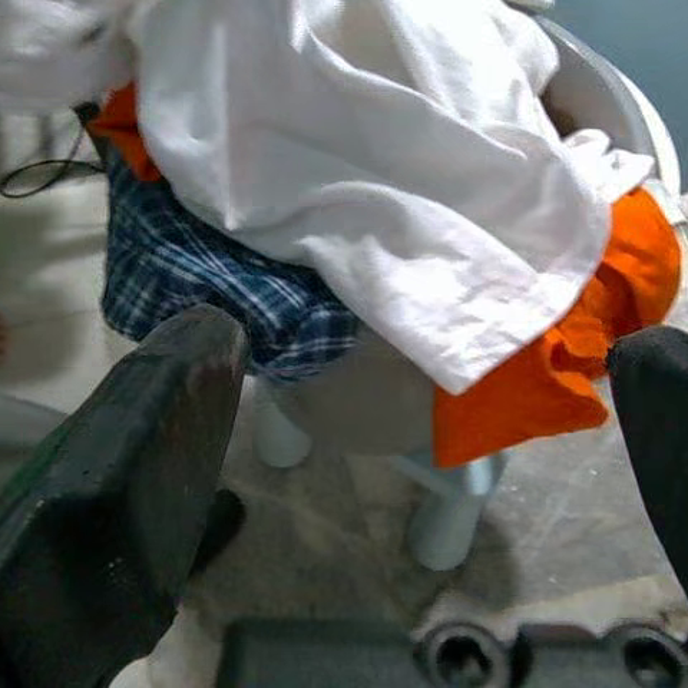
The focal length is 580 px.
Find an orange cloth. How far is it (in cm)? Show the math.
Pixel: (538, 394)
Opposite edges: (463, 463), (677, 243)
Apparent span = sqrt((677 - 463)^2 + (463 - 243)^2) = 307 px
Actual span: about 16.5 cm
Depth = focal length * actual span / apparent span = 580 * 16.5 / 307 = 31.2 cm
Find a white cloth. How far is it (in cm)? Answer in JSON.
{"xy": [371, 142], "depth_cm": 26.5}
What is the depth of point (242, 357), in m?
0.102
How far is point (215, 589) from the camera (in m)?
0.747
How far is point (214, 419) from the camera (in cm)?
8.6
